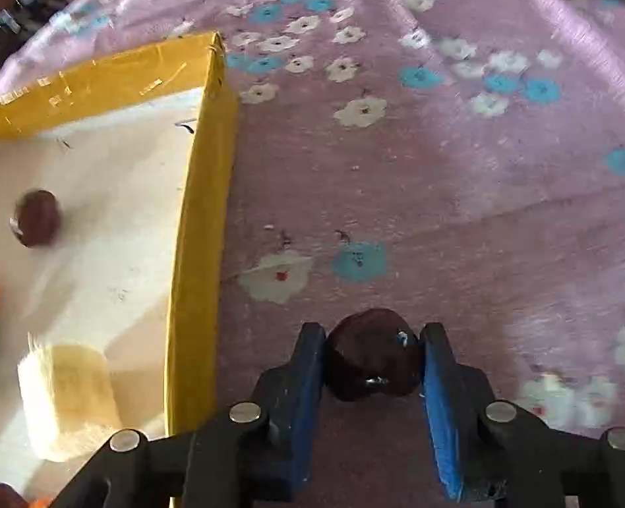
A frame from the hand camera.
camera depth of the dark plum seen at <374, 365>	4.4 inches
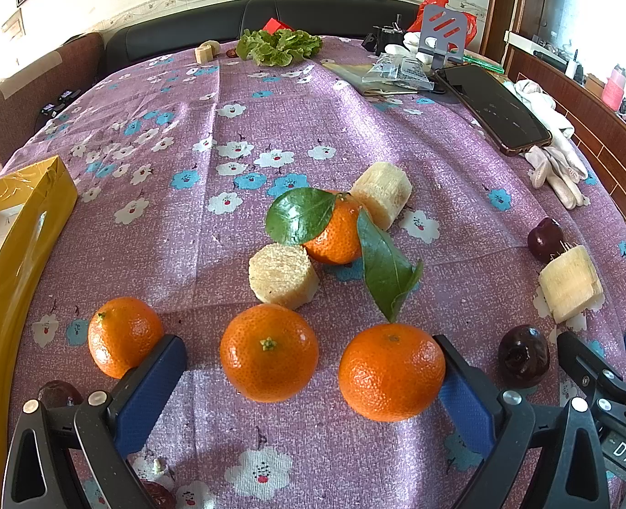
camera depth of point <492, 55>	37.4 inches
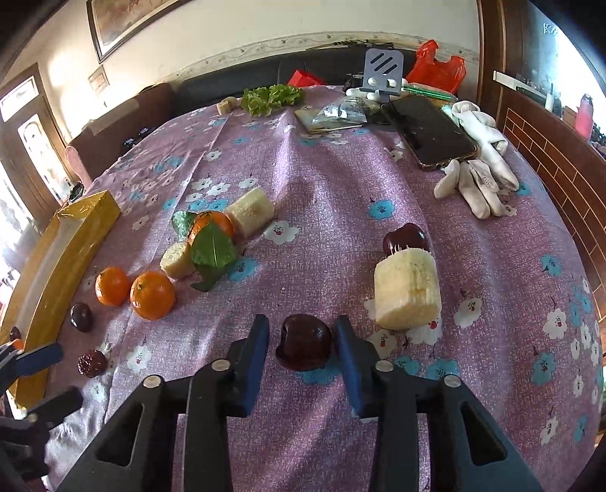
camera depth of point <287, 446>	3.5 inches
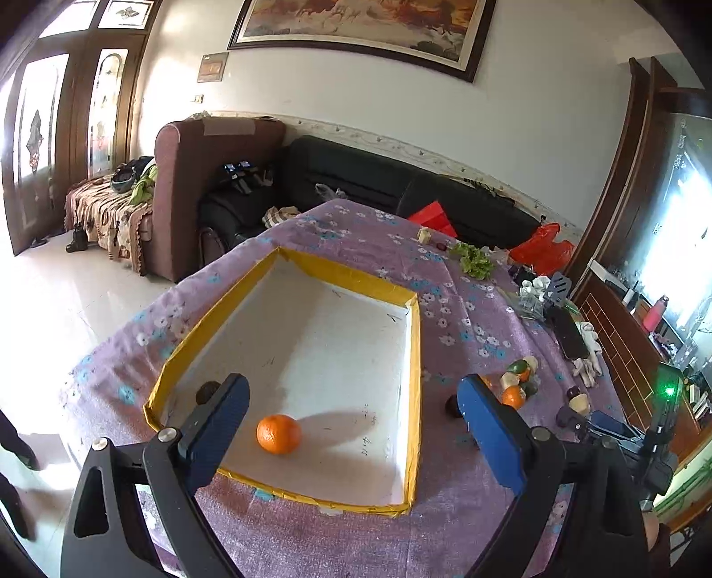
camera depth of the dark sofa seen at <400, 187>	59.6 inches
